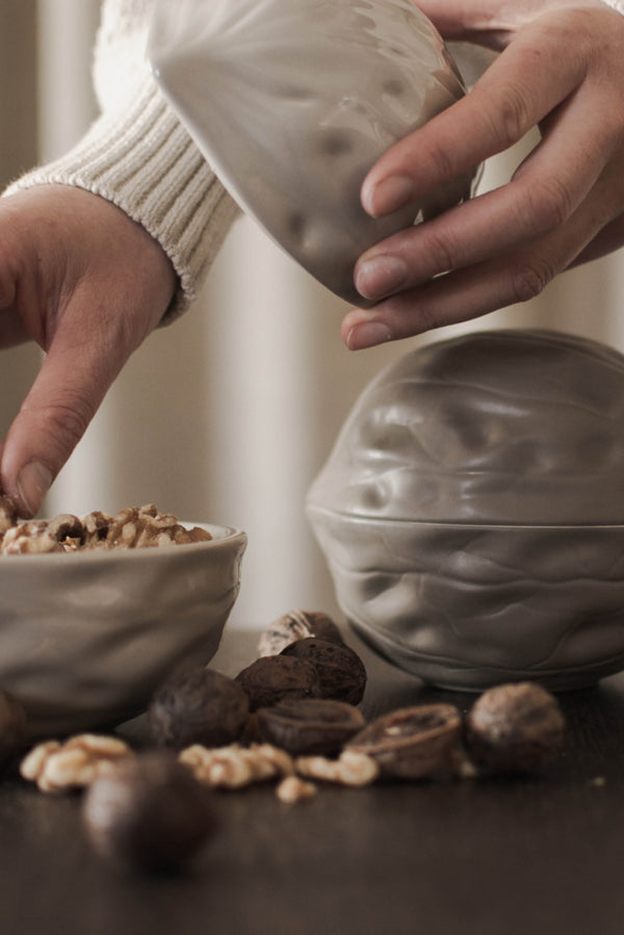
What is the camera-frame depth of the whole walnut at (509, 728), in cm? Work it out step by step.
Edge pixels: (465, 728), (565, 728)
Physical size across the view ≈ 3.7 cm
Size in the image = 565 - 465 = 100 px
Focal length ≈ 990 px
Distance = focal length × physical size / size in the image = 990 × 3.7 / 100 = 36.6 cm
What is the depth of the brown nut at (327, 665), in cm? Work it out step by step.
Edge pixels: (298, 640), (358, 704)
Physical size across the view ≈ 4.2 cm
Size in the image = √((358 - 298)² + (704 - 640)²) = 88 px
Distance = focal length × physical size / size in the image = 990 × 4.2 / 88 = 47.2 cm
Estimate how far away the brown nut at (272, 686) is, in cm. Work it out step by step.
Edge pixels: (242, 688), (315, 671)
Physical size across the view ≈ 3.4 cm
Size in the image = √((315 - 242)² + (688 - 671)²) = 75 px
Distance = focal length × physical size / size in the image = 990 × 3.4 / 75 = 44.9 cm
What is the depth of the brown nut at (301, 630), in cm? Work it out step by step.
Edge pixels: (257, 645), (341, 632)
Physical size across the view ≈ 4.9 cm
Size in the image = √((341 - 257)² + (645 - 632)²) = 85 px
Distance = focal length × physical size / size in the image = 990 × 4.9 / 85 = 57.1 cm
